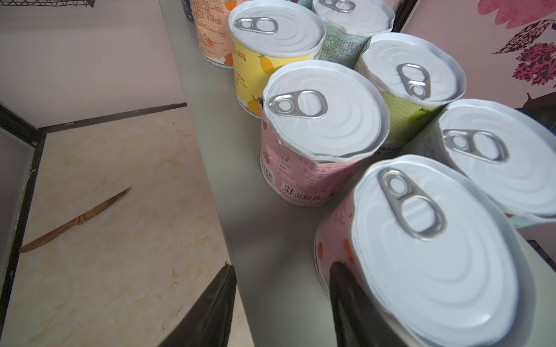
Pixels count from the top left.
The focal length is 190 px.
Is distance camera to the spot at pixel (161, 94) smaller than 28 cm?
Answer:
No.
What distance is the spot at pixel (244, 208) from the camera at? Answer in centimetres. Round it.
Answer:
Maybe 14 cm.
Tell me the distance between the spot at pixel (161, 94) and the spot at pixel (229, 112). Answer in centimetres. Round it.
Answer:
They're about 57 cm apart.
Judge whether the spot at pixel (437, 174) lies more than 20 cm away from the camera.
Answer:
No.
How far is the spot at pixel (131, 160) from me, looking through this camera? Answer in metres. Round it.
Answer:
0.53 m, roughly.
